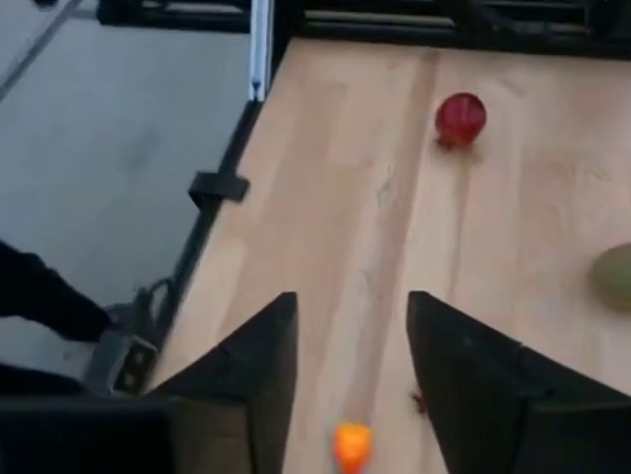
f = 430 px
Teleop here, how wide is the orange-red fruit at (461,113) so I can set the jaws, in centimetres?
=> About 4.5 centimeters.
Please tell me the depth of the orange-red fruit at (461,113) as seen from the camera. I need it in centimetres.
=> About 39.9 centimeters.
